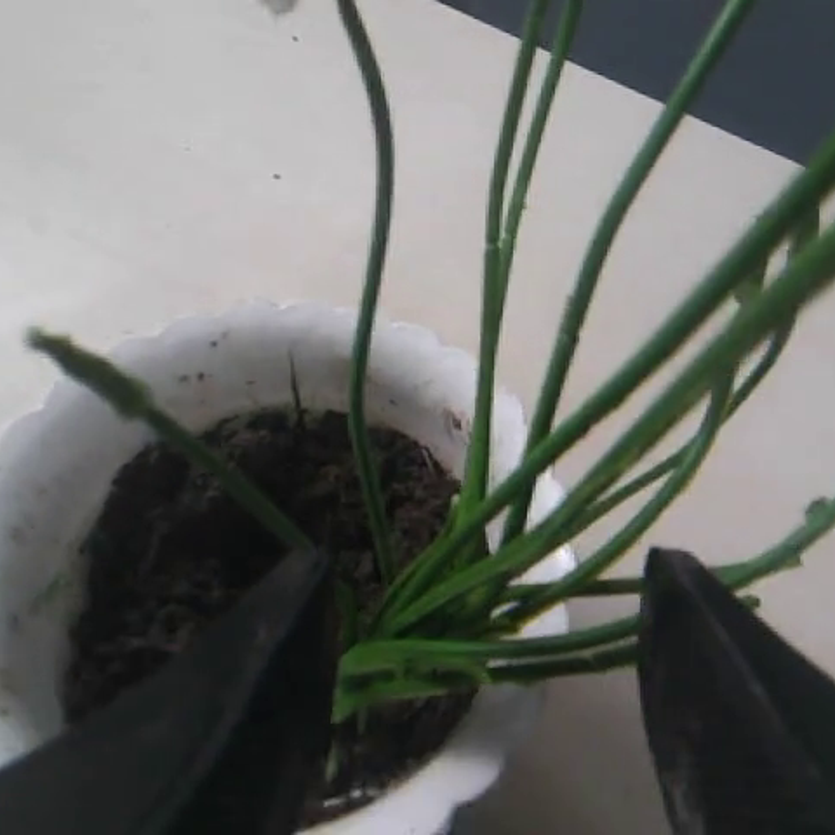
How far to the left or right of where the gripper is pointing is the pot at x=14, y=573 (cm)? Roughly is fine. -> Approximately 10 centimetres to the left.
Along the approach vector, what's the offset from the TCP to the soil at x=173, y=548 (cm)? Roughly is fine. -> Still 8 centimetres.
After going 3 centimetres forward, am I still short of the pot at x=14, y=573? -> Yes
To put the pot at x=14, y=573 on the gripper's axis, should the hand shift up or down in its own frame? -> It's down.
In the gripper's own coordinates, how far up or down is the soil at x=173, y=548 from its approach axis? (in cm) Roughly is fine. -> Move 4 centimetres down.
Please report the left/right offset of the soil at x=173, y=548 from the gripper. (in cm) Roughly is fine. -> It's 8 centimetres to the left.
